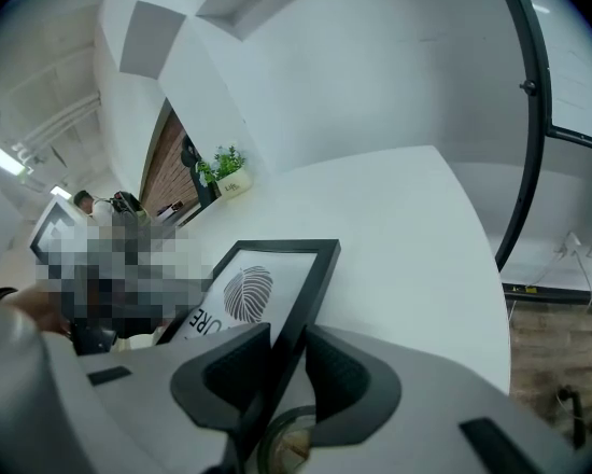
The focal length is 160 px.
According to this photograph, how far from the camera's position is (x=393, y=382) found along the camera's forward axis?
1.63 inches

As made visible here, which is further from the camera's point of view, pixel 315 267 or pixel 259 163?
pixel 259 163

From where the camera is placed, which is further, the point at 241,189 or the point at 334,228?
the point at 241,189

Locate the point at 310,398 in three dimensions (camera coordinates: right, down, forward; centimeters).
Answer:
(1.0, 10.1, 7.5)

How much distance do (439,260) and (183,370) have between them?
6.95 inches

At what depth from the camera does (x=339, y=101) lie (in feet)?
1.494

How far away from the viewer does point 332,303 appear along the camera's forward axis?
120mm

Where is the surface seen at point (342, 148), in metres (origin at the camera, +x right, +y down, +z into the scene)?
(0.174, -0.332, 0.560)

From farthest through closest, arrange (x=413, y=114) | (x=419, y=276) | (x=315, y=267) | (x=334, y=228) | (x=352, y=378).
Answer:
(x=413, y=114), (x=334, y=228), (x=315, y=267), (x=419, y=276), (x=352, y=378)

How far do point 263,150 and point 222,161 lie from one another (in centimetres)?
15.5

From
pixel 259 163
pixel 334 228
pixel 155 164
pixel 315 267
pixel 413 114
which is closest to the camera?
pixel 315 267

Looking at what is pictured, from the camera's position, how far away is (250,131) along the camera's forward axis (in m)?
0.506

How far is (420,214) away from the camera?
6.08 inches

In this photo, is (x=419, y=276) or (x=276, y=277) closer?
(x=419, y=276)

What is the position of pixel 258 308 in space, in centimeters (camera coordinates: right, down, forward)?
(-3.3, 6.4, 13.6)

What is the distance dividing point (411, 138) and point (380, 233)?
506 mm

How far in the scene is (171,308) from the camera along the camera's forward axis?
13.4 centimetres

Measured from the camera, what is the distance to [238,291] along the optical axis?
15.7 cm

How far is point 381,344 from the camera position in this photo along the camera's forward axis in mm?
71

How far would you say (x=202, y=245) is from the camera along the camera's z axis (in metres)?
0.328

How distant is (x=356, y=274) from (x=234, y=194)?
538 millimetres

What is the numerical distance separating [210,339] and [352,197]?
0.238 m
